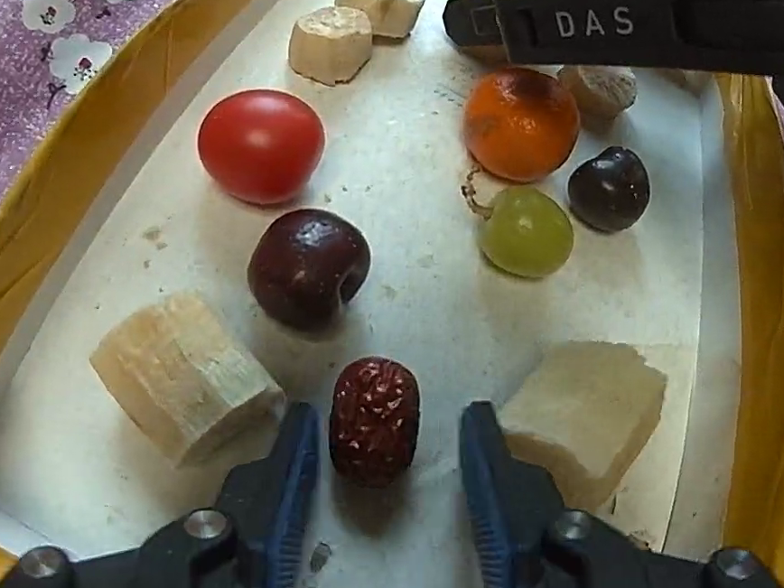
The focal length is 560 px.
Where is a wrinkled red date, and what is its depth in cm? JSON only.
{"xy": [373, 421], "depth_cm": 11.7}
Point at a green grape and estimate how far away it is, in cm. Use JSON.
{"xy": [527, 232], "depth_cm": 14.4}
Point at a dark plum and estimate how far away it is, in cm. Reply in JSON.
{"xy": [311, 266], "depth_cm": 12.2}
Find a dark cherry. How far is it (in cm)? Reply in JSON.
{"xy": [611, 190], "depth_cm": 15.8}
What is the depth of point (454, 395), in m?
0.140
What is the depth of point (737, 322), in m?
0.150
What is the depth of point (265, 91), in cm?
13.5
